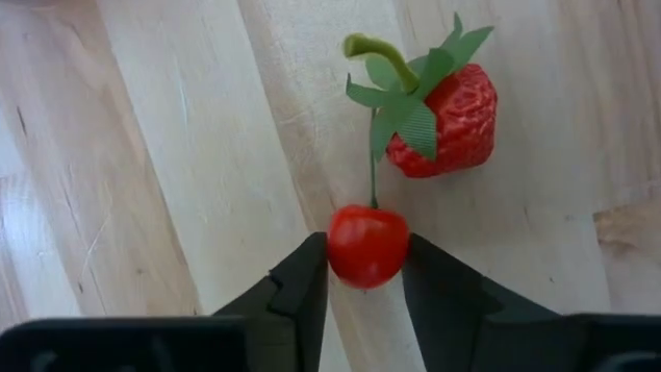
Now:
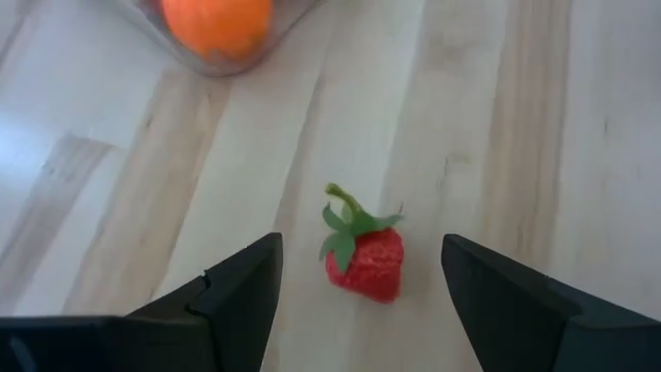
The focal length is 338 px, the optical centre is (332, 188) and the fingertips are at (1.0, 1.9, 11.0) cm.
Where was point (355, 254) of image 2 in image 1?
[439, 122]
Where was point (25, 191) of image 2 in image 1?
out of view
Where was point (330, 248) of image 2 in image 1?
[388, 134]
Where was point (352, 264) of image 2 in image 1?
[440, 138]
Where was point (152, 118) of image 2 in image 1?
[20, 110]
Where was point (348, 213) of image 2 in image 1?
[389, 73]
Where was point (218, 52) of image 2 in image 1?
out of view
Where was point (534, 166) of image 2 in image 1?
out of view
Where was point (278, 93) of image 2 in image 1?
out of view
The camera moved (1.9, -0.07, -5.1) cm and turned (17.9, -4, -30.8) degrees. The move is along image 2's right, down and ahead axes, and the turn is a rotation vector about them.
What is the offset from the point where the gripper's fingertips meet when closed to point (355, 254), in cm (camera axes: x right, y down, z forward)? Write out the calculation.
Match in image 1: (439, 122)
Lens distortion: small
With the camera's turn undone = (439, 122) rotated by (-17.9, 4, 30.8) degrees = (458, 297)
Shift in x = 458 − 355 = 103 px
Pixels from centre = 458 − 332 = 126 px
Depth = (focal length × move right − pixels from centre × move ahead) ÷ shift = (338 × 1.9 − 126 × (-5.1)) ÷ 103 = (642.2 − (-642.6)) ÷ 103 = 1284.8 ÷ 103 = 12.5 cm
Right of the camera = (x − centre x) × depth ÷ focal length = (355 − 332) × 12.5 ÷ 338 = 0.9 cm
Down from the camera = (y − centre y) × depth ÷ focal length = (254 − 188) × 12.5 ÷ 338 = 2.4 cm
Offset = (right, down, depth) − fingertips = (0.9, 2.4, 12.5) − (1.0, 1.9, 11.0) = (-0.1, 0.5, 1.5) cm
Would the fingertips close on that exact spot? maybe
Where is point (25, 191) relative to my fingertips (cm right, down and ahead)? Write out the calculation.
Match in image 1: out of view, so can't triangulate
Depth ≈ 17.5 cm
Right of the camera ≈ -16.1 cm
Down from the camera ≈ 0.1 cm
Offset = (right, down, depth) − fingertips = (-16.1, 0.1, 17.5) − (1.0, 1.9, 11.0) = (-17.1, -1.8, 6.5) cm
Would the fingertips close on that exact spot? no
